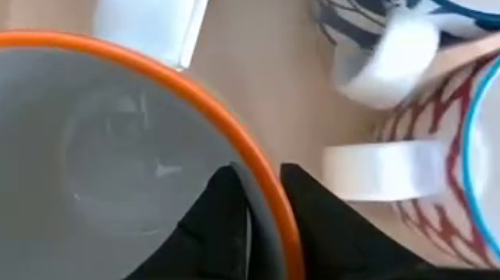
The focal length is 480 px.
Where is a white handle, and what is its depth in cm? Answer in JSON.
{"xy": [387, 171], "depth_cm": 14.3}
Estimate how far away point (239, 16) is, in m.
0.243
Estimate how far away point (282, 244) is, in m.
0.075
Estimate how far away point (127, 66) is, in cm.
7.6
